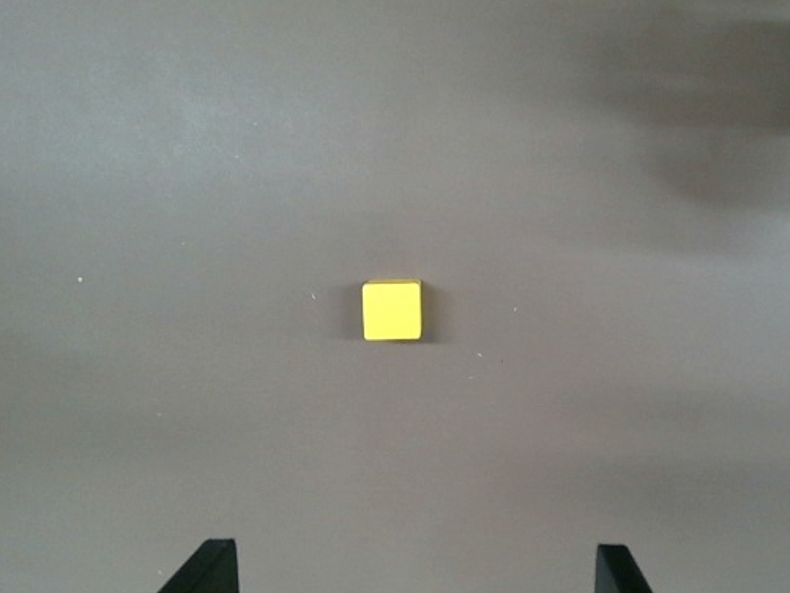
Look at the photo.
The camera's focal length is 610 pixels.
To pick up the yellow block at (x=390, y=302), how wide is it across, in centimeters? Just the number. 5.0
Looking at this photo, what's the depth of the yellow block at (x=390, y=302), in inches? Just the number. 21.0
